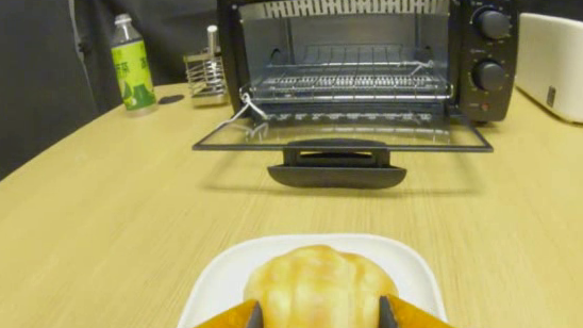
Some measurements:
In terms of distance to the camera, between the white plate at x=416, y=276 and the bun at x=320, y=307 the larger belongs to the white plate.
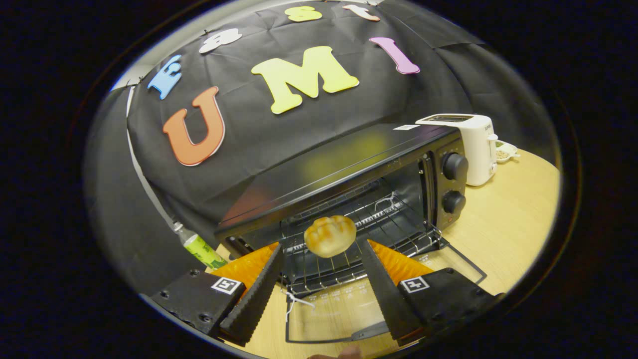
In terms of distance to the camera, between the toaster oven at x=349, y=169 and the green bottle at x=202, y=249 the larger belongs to the green bottle.
